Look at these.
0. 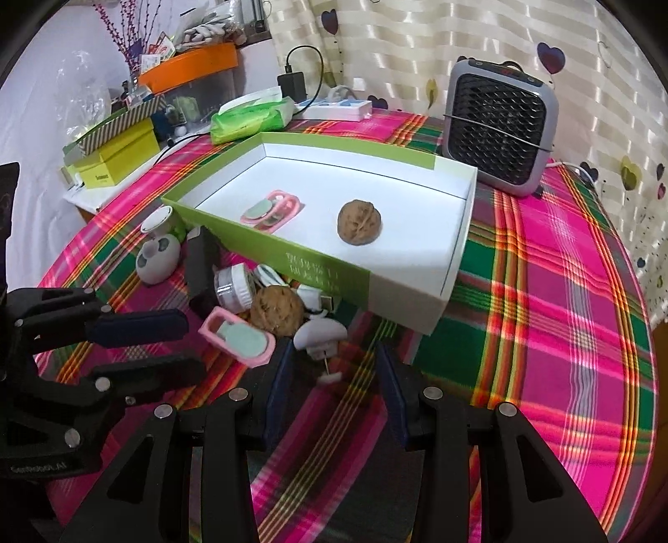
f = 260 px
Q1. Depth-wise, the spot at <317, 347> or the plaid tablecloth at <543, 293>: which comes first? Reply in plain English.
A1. The spot at <317, 347>, it seems.

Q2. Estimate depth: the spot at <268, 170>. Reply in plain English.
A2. It's 26.0 centimetres away.

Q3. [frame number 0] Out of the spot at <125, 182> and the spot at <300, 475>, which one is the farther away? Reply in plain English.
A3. I think the spot at <125, 182>.

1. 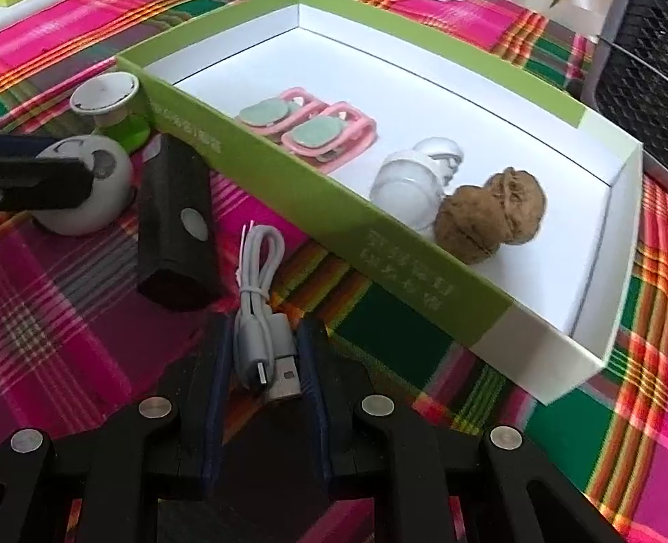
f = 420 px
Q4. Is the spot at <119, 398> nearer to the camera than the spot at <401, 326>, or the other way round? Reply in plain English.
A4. That would be the spot at <119, 398>.

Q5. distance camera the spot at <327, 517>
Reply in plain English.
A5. 10.8 centimetres.

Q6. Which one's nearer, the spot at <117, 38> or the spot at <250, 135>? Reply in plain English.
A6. That's the spot at <250, 135>.

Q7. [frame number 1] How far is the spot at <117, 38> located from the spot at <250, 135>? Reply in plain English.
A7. My estimate is 21.2 centimetres.

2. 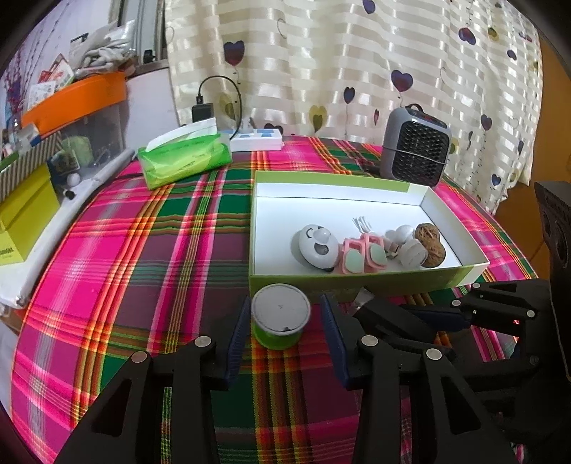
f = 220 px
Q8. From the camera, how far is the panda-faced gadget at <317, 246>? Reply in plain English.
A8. Maybe 17.4 centimetres.

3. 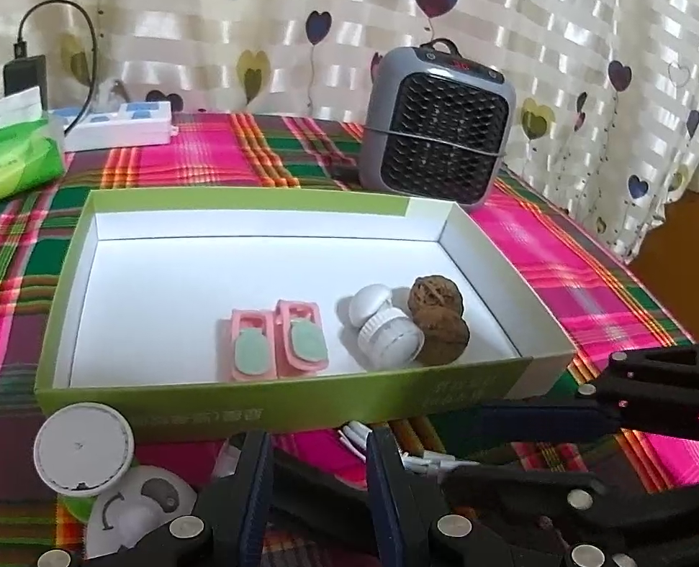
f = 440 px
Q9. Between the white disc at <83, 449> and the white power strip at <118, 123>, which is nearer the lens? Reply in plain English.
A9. Closer: the white disc

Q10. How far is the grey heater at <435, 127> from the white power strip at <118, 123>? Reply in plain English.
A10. About 28.0 centimetres, straight-line.

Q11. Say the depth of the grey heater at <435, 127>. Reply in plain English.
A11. It's roughly 32.5 centimetres from the lens.

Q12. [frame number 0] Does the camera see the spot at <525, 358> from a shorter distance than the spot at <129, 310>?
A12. Yes

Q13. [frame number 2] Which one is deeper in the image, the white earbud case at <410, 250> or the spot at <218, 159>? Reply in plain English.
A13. The spot at <218, 159> is farther.

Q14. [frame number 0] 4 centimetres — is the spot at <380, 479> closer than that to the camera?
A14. No

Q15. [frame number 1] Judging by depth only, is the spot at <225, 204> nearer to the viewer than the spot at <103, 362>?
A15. No

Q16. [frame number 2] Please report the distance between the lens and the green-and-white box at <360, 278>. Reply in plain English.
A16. Its depth is about 13.8 centimetres.

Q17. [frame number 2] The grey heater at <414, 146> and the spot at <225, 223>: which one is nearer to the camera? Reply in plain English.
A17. The spot at <225, 223>, I think.

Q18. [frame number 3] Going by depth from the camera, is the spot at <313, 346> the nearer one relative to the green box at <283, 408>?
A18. No

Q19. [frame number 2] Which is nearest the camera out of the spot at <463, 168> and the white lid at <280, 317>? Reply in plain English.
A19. Pretty sure it's the white lid at <280, 317>.

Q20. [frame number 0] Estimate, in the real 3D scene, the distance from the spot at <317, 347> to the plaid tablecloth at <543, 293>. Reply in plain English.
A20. About 16.0 centimetres.

